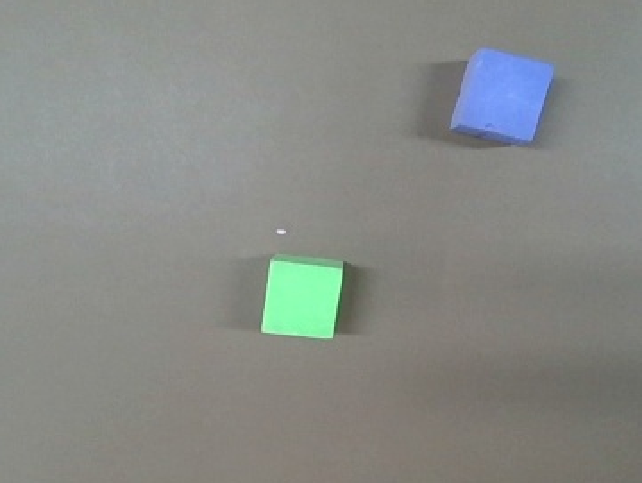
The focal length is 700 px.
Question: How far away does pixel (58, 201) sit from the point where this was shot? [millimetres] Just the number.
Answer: 626

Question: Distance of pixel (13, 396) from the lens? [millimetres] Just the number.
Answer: 642

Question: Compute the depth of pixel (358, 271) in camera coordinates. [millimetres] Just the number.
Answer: 621

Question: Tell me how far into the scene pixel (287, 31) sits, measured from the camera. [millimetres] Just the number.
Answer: 607

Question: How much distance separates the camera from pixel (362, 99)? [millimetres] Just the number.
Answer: 609

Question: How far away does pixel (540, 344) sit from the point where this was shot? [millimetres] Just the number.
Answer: 619

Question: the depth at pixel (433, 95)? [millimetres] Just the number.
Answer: 606

